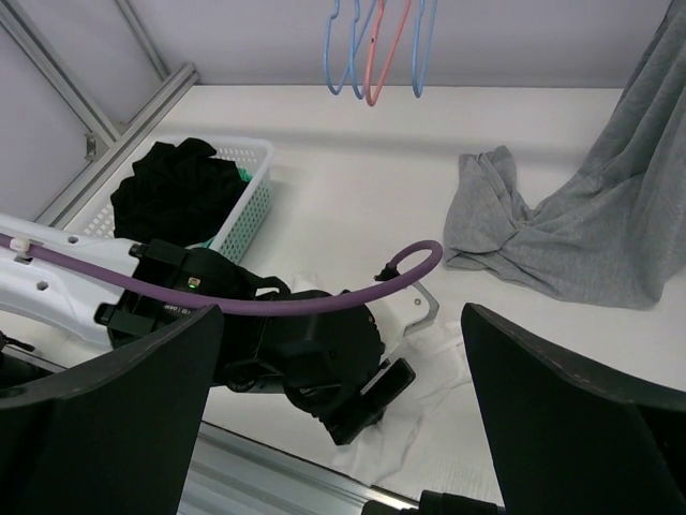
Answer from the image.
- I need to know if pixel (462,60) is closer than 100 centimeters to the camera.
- yes
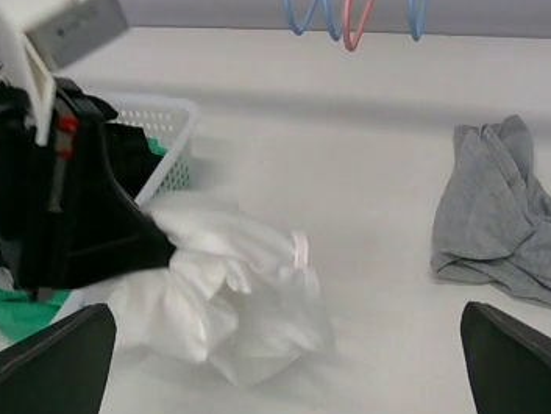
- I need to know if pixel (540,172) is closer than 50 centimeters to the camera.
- no
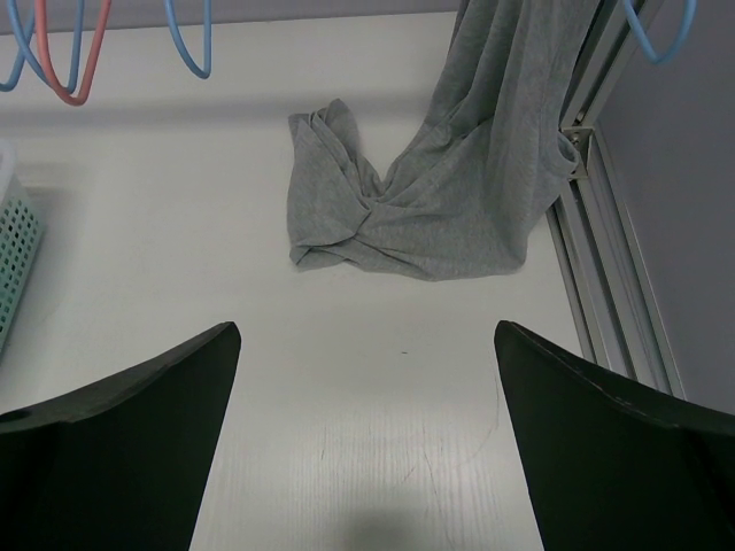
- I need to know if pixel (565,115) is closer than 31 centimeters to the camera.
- no
